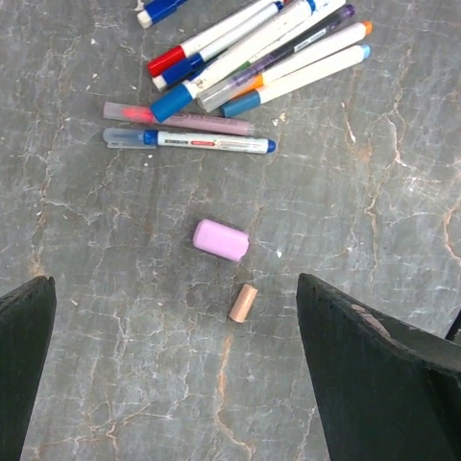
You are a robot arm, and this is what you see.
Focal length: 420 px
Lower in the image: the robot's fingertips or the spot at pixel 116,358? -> the spot at pixel 116,358
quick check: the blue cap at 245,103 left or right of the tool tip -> right
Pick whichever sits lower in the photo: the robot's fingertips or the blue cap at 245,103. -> the robot's fingertips
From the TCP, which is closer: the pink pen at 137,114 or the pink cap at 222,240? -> pink cap
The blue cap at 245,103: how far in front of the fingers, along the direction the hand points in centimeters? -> 20.1
